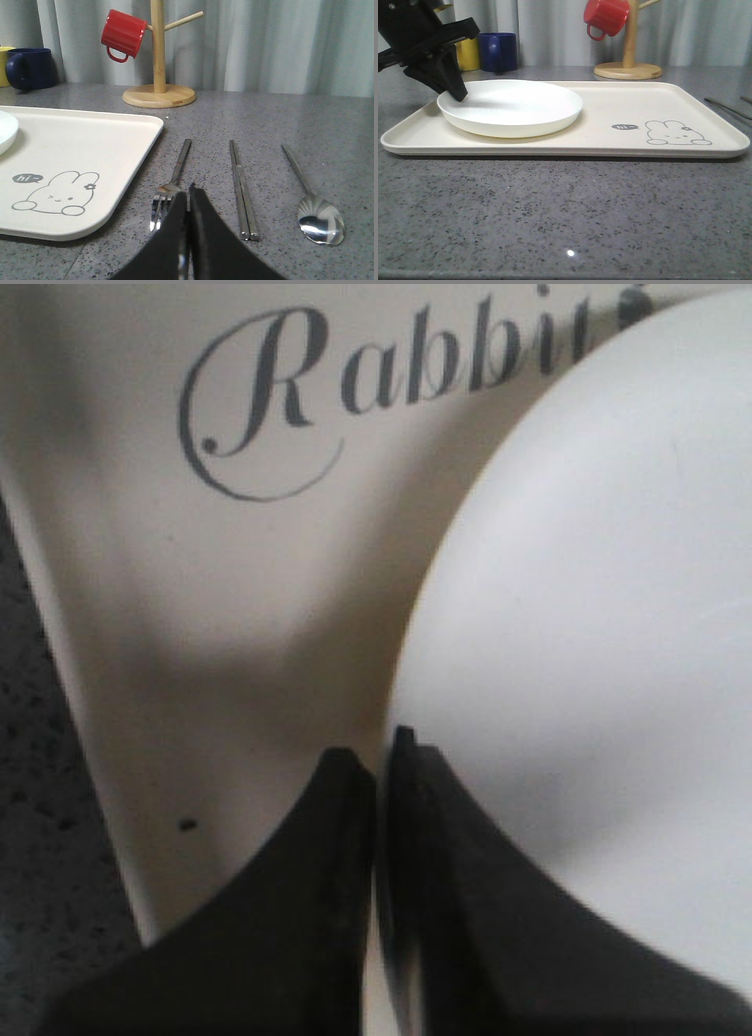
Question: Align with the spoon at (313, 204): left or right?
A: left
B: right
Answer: B

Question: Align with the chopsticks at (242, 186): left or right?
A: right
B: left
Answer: A

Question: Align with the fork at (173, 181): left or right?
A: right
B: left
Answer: B

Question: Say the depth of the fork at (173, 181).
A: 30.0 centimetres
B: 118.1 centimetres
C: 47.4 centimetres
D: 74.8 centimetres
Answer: A

